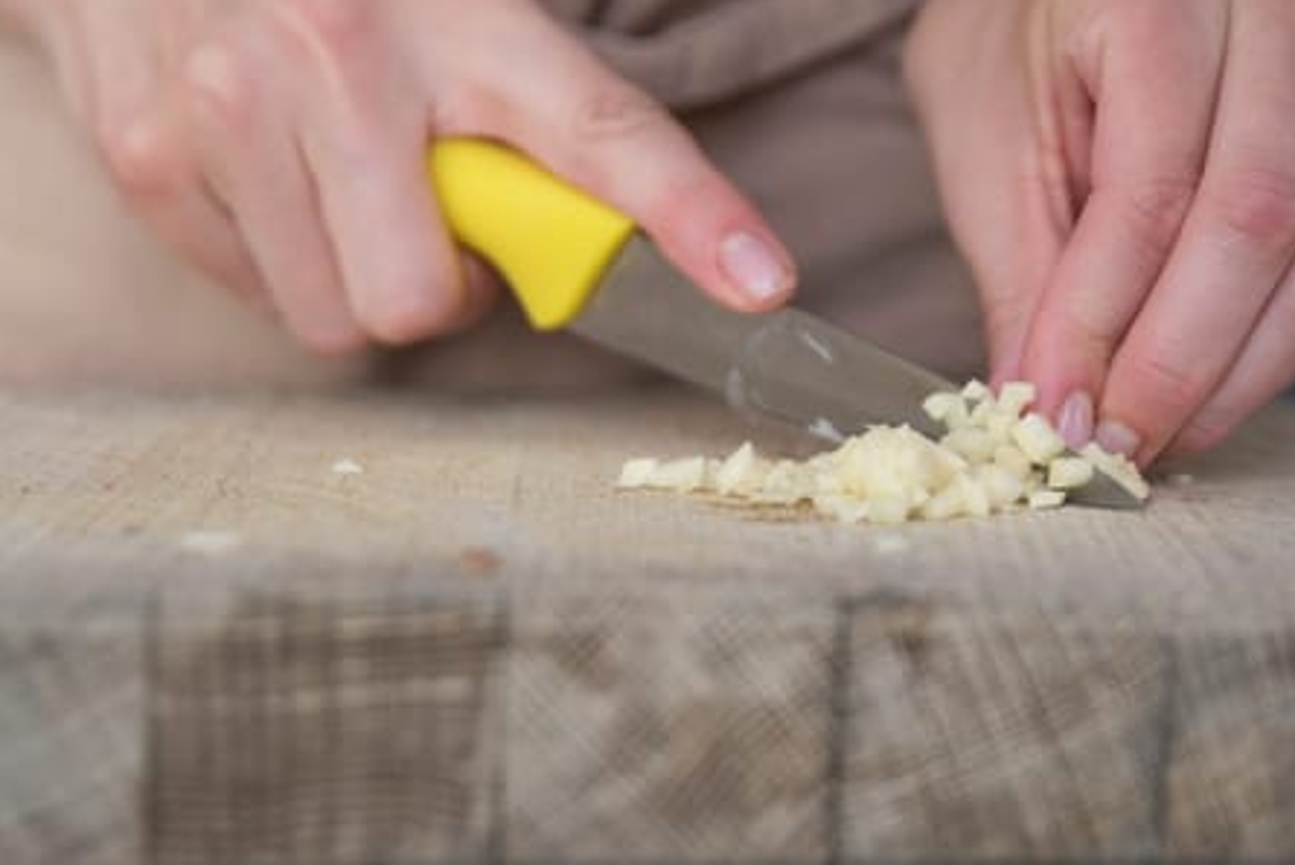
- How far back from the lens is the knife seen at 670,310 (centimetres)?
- 63.2 centimetres
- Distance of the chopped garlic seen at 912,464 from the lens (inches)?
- 22.6 inches
